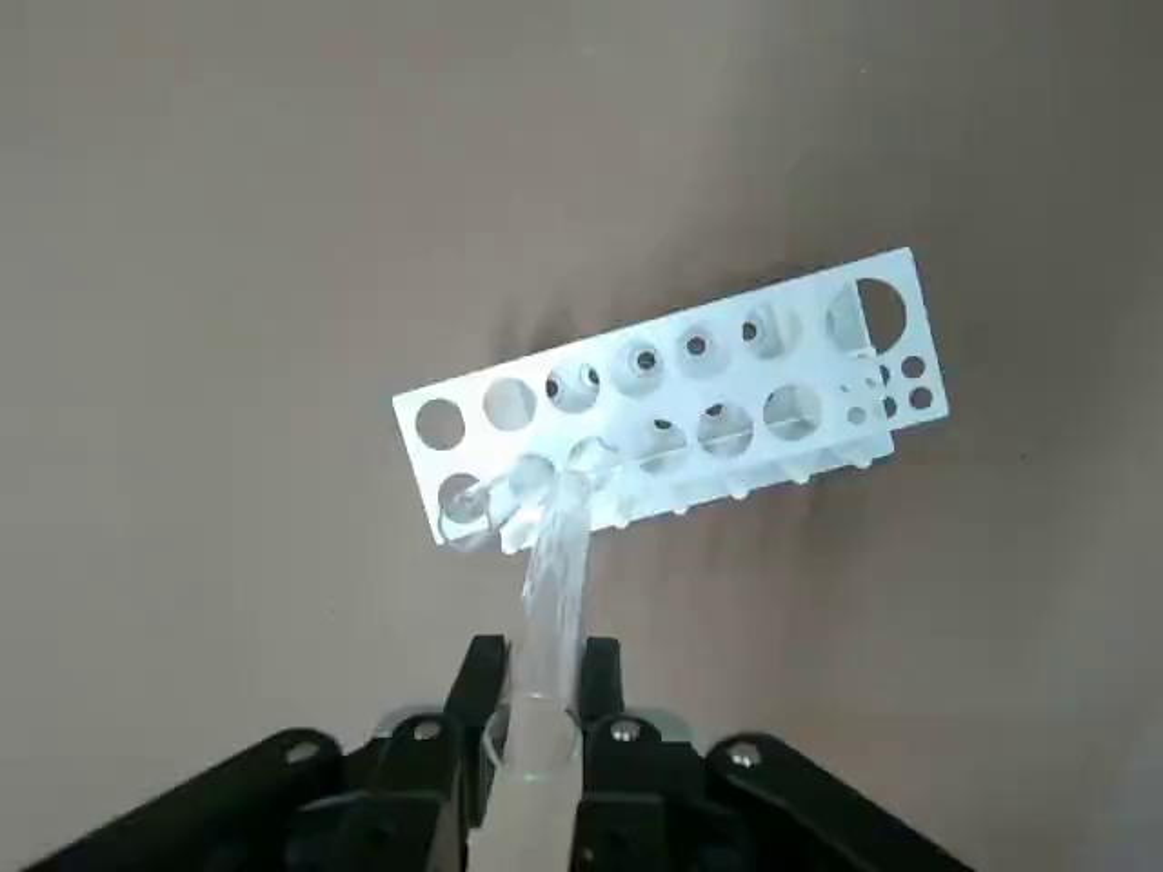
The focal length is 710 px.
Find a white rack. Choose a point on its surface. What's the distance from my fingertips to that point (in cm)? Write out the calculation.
Where the fingertips would meet: pixel (547, 674), depth ≈ 15.6 cm
White rack: pixel (675, 411), depth ≈ 29.1 cm
Forward = object depth - fingertip depth = 29.1 - 15.6 = 13.5 cm
Right of the fingertips ≈ 4.5 cm
Down from the fingertips ≈ -6.5 cm
Distance = √(forward² + right² + down²) = √(13.5² + 4.5² + (-6.5)²) = 15.6 cm
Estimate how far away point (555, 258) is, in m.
0.380
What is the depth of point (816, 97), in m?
0.352
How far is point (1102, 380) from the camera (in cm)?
35.6
